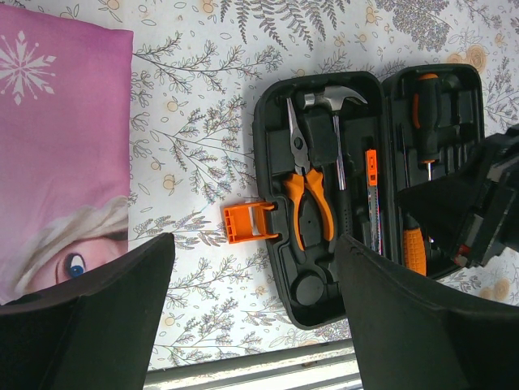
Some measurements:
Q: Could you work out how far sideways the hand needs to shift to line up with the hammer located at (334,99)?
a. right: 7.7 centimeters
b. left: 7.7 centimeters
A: a
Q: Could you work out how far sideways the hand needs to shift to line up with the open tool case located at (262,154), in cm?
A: right: 0.5 centimeters
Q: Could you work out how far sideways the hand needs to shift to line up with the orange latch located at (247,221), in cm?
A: left: 1.0 centimeters
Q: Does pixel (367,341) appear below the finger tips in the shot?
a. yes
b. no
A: a
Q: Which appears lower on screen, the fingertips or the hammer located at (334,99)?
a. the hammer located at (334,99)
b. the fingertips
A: b
